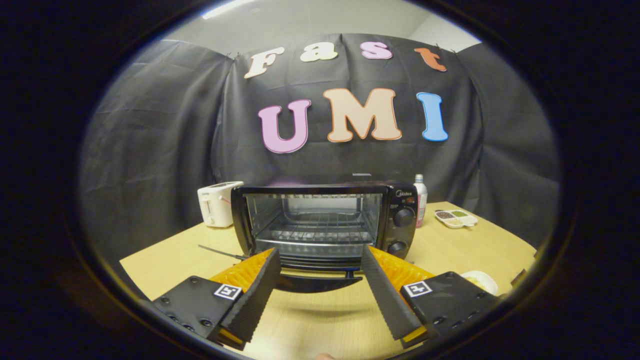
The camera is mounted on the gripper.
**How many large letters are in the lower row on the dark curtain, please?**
Three letters

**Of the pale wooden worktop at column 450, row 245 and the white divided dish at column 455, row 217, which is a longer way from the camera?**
the white divided dish

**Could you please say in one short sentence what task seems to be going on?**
The gripper seems to be facing a kitchen appliance on a table, perhaps about to operate it, though the exact task isn't clear.

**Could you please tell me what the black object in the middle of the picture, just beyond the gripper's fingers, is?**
A toaster oven

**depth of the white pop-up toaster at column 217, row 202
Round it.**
roughly 19 in

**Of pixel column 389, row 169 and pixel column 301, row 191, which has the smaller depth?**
pixel column 301, row 191

